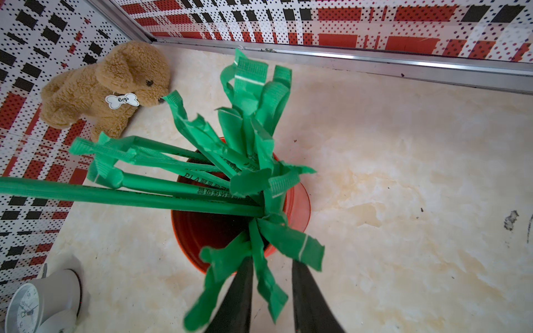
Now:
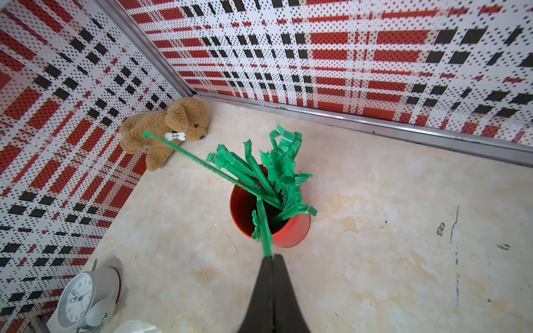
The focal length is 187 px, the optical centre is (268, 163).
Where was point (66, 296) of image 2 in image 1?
[15, 309]
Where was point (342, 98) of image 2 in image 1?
[357, 24]
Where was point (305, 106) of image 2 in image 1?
[300, 44]
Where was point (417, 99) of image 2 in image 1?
[485, 10]
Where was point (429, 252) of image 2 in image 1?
[489, 254]
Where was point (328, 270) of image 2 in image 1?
[336, 278]
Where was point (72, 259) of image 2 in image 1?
[29, 259]
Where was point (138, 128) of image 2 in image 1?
[63, 91]
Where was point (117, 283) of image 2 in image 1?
[77, 289]
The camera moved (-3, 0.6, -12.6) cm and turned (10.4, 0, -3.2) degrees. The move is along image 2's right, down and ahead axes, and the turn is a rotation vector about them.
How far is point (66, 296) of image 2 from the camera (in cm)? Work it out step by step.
In image 1: (15, 309)
Lens distortion: small, but non-square pixels can throw off triangulation
Estimated depth ~ 43.2 cm
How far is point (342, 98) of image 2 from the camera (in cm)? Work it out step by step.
In image 1: (357, 24)
Lens distortion: small, but non-square pixels can throw off triangulation
Estimated depth ~ 46.3 cm
